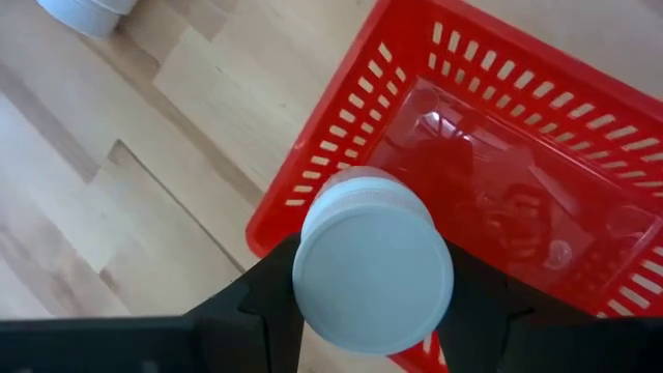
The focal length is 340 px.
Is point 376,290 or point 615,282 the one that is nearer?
point 376,290

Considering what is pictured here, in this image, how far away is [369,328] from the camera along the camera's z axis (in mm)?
76

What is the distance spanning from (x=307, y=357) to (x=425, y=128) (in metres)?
0.145

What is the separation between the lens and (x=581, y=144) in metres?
0.138

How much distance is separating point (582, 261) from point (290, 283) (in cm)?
14.2

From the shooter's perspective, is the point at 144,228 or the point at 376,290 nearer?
the point at 376,290

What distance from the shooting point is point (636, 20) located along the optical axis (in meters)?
0.137

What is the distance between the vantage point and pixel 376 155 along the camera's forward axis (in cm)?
16.9

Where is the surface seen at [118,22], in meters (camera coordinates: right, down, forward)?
(-0.134, -0.104, 0.207)

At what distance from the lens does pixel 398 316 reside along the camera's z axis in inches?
2.97

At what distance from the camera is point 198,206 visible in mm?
203

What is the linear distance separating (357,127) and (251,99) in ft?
0.241

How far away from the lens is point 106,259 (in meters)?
0.228

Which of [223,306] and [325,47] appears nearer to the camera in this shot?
[223,306]

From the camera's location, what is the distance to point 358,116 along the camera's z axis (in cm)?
14.2

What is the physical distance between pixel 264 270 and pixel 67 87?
0.236 metres

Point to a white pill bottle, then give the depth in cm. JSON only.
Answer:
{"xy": [374, 271], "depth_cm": 7.5}

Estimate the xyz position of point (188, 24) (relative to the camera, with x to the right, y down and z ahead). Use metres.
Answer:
(-0.085, -0.096, 0.193)
